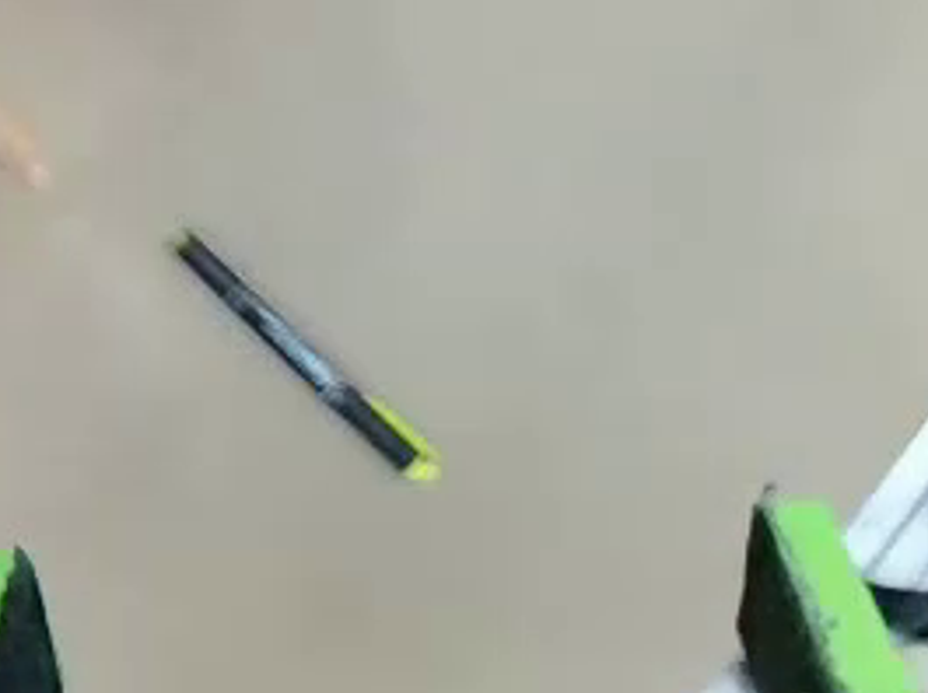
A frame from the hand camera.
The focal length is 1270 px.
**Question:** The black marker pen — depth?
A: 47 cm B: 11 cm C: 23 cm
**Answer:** A

